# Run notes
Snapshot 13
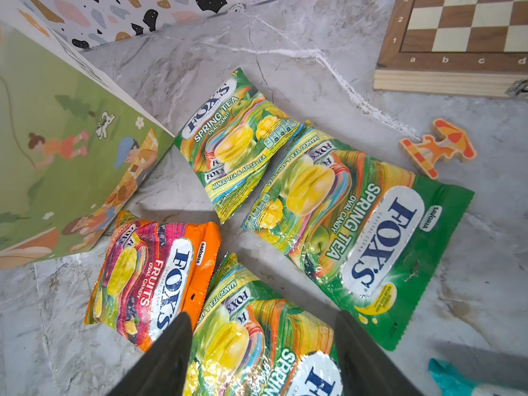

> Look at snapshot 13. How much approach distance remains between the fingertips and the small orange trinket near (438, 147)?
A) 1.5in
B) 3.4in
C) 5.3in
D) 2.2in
C
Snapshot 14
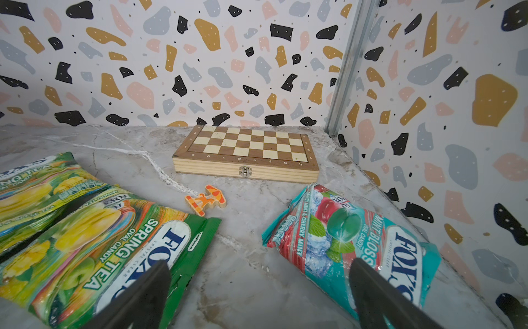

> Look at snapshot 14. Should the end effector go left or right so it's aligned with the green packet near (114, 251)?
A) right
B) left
B
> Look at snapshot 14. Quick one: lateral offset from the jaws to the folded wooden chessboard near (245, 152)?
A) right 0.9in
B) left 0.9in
B
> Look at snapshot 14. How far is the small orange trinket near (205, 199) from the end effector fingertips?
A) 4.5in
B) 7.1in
B
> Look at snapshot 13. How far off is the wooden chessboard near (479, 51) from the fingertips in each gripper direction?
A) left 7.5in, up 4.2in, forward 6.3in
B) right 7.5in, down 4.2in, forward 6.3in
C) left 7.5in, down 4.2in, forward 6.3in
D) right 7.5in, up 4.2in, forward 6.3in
D
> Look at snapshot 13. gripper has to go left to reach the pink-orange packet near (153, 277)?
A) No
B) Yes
B
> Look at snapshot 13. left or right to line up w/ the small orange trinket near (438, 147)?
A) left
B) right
B
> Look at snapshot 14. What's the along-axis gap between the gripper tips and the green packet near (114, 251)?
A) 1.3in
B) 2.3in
B
